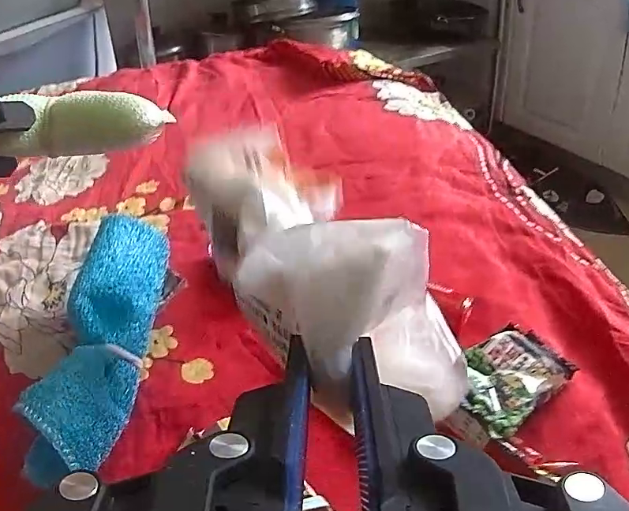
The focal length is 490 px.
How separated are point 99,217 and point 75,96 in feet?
0.53

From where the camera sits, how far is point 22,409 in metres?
0.18

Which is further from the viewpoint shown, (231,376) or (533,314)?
(533,314)

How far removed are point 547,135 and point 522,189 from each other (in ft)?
4.27

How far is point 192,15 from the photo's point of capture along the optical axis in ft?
3.82

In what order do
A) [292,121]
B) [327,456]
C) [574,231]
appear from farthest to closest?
[574,231]
[292,121]
[327,456]

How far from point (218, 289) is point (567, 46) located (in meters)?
1.44

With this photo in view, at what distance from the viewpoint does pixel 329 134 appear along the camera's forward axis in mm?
469

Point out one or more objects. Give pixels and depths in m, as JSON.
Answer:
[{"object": "white plastic bag", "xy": [334, 291], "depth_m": 0.125}]

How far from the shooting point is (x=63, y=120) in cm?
22.6

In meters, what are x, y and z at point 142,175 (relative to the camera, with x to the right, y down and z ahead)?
(-0.161, -0.073, 0.429)

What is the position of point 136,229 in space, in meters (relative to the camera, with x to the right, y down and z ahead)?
(-0.107, -0.015, 0.276)

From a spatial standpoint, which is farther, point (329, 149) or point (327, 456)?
point (329, 149)

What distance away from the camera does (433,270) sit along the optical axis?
0.31m

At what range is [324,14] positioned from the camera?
1036mm

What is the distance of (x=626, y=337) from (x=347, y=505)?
192 millimetres

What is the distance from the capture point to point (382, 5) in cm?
149.2

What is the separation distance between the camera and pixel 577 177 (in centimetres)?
142.5
